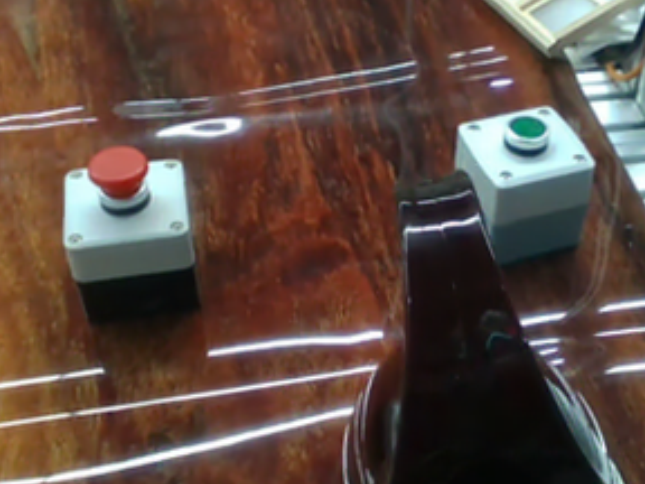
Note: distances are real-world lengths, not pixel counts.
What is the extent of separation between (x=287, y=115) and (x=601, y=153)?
247 millimetres

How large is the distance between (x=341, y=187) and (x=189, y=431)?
0.230 metres

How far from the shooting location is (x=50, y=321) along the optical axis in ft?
2.152

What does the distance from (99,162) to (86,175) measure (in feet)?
0.101

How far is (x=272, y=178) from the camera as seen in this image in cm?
75.1

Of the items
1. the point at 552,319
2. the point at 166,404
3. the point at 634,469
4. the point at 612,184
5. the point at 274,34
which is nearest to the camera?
the point at 634,469

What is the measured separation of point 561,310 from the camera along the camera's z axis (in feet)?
2.133

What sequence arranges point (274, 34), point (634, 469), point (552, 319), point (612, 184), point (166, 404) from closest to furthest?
point (634, 469)
point (166, 404)
point (552, 319)
point (612, 184)
point (274, 34)

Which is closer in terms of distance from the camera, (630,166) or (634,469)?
(634,469)

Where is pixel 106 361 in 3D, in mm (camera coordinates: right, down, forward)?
(-131, 73, 631)

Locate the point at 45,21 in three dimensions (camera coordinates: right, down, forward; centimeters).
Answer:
(-23.7, -19.0, 90.2)

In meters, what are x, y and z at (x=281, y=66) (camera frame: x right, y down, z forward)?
(-0.034, -0.147, 0.852)

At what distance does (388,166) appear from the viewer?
757mm

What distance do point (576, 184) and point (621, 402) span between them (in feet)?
0.471

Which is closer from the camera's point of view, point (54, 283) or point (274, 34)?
point (54, 283)

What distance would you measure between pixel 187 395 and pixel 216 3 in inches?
17.14

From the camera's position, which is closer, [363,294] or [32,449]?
[32,449]

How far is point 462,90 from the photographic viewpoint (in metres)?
0.825

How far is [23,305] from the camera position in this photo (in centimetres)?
66.6

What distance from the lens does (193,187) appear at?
74.5cm

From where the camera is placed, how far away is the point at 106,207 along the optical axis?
62.0cm

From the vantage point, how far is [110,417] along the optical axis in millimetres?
602

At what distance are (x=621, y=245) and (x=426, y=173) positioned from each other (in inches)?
5.98
